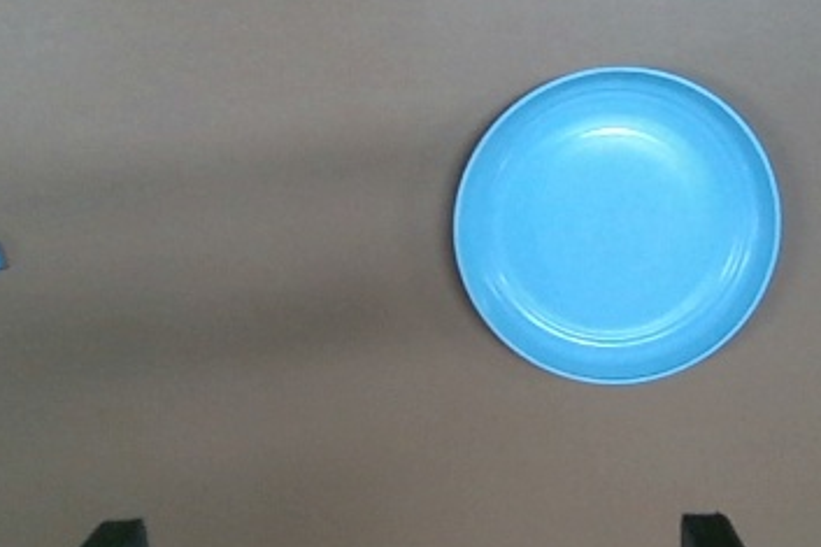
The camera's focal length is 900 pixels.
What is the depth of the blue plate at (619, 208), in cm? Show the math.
Actual size ≈ 19.8 cm
Edge pixels: (454, 225), (780, 225)
Size in pixels = 780 - 454 = 326 px
Distance from the camera = focal length × actual size / size in pixels = 900 × 19.8 / 326 = 54.7 cm
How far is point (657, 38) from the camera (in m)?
0.550
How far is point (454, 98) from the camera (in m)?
0.561
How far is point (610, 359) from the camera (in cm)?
57.2
